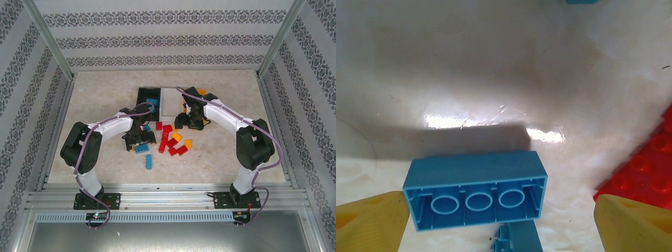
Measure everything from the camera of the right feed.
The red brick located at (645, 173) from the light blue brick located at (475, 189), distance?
My estimate is 10 cm.
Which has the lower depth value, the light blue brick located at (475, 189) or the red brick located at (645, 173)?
The light blue brick, it seems.
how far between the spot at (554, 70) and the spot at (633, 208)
Just about 6 cm.
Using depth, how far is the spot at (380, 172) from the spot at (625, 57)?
~14 cm
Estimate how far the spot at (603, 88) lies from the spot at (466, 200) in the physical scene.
About 9 cm.
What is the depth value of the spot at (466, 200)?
10 cm or so.
